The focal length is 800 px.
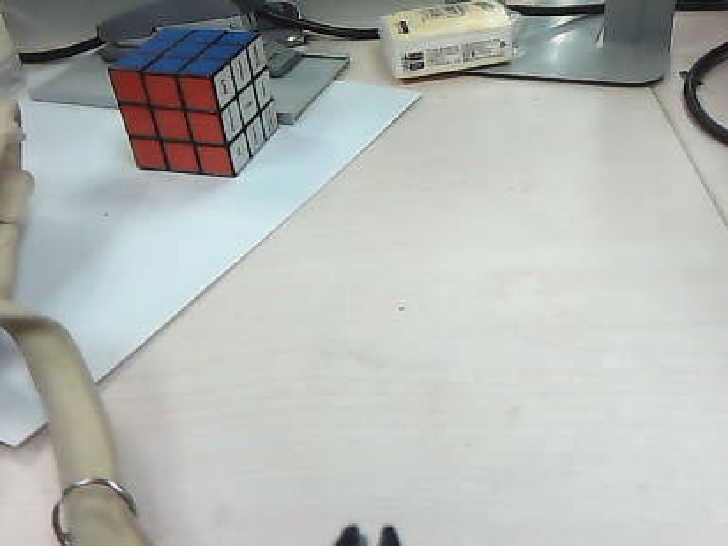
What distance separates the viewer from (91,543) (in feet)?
0.811

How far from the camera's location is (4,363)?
333mm

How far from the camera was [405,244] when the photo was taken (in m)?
0.367

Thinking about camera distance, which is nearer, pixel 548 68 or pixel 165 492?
pixel 165 492

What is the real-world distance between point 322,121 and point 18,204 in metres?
0.171

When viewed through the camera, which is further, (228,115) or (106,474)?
(228,115)

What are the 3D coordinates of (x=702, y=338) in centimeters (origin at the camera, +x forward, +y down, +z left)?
(29.7, 2.5, -12.8)

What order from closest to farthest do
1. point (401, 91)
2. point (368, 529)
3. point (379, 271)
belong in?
point (368, 529) < point (379, 271) < point (401, 91)

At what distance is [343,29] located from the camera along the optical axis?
570 millimetres

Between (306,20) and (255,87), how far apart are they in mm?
161

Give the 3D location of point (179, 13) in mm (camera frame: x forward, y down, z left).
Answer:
(528, -169, 119)

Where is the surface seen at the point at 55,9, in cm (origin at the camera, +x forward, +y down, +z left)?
(59.7, -19.1, 22.1)

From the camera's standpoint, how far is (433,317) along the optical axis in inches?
12.82

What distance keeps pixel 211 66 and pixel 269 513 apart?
0.768ft

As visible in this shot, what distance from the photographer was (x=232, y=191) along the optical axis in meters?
0.420

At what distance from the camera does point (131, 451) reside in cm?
29.0

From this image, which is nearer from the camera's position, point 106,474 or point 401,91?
point 106,474

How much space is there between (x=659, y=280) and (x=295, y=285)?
0.508 feet

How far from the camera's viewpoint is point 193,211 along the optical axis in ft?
1.344

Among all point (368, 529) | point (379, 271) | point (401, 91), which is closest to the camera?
point (368, 529)

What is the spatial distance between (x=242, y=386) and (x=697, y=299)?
0.181 metres

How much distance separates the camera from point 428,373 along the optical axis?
30.1cm

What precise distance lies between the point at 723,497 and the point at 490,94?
30.1cm
